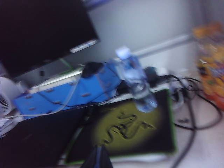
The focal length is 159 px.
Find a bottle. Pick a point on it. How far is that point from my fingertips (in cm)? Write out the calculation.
Where the fingertips would meet: at (99, 145), depth ≈ 9.6 cm
Bottle: at (136, 80), depth ≈ 41.4 cm
Ahead = object depth − fingertip depth = 41.4 − 9.6 = 31.8 cm
Right of the fingertips ≈ 6.8 cm
Down from the fingertips ≈ -4.5 cm
Distance = √(ahead² + right² + down²) = √(31.8² + 6.8² + (-4.5)²) = 32.8 cm
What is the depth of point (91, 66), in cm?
63.5
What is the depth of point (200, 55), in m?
0.437
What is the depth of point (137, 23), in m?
0.681
